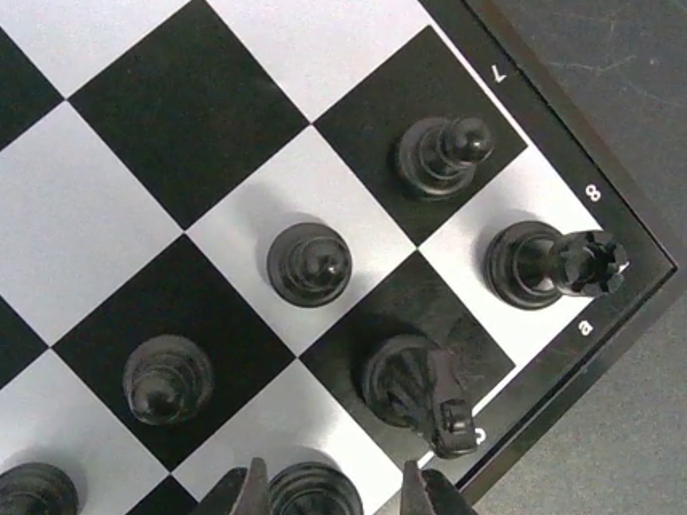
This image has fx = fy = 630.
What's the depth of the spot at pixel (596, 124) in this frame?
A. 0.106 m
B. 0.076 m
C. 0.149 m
C. 0.149 m
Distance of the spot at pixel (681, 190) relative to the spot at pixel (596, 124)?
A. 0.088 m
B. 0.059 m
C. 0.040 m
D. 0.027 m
D. 0.027 m
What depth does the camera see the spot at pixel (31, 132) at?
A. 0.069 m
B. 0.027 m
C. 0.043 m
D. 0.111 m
D. 0.111 m
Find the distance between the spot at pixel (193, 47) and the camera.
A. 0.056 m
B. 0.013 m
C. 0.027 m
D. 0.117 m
D. 0.117 m
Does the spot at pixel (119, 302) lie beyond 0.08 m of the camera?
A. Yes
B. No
A. Yes
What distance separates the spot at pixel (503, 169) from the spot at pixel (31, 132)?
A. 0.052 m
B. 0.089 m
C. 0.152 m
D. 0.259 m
B. 0.089 m
